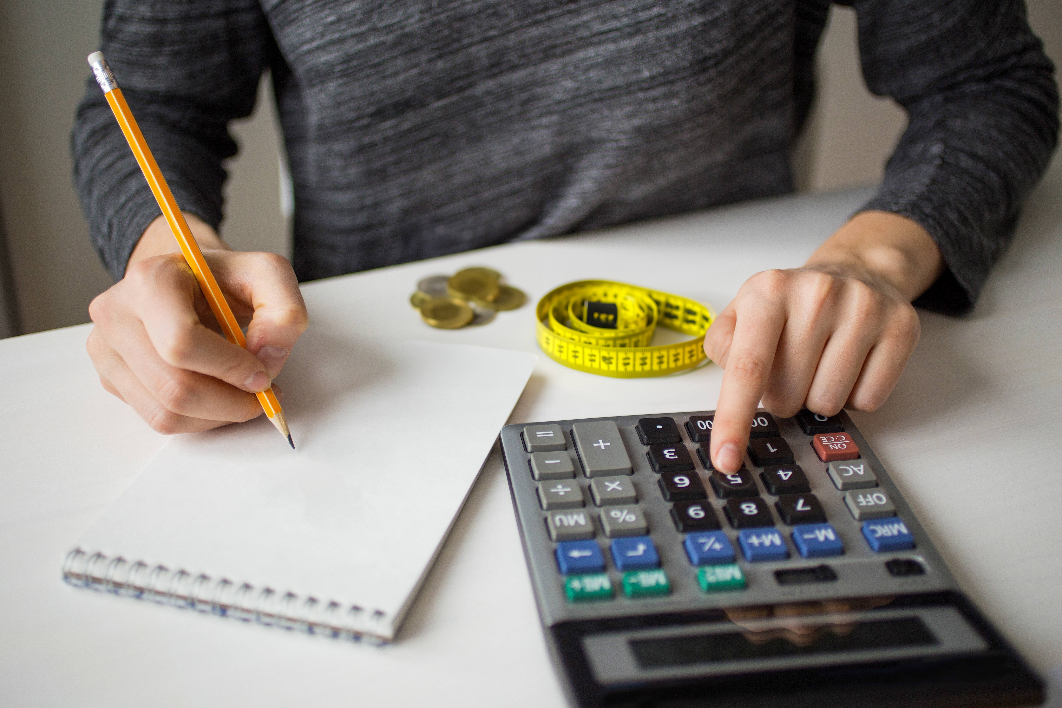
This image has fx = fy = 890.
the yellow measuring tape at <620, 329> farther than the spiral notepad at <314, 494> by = 0.121 metres
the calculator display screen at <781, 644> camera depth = 0.292 metres
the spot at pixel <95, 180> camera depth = 0.544 metres
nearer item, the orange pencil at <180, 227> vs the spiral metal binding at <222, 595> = the spiral metal binding
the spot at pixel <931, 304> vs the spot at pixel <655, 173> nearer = the spot at pixel <931, 304>
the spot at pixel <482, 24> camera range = 0.560 metres
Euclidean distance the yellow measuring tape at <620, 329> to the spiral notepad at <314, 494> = 0.193 metres
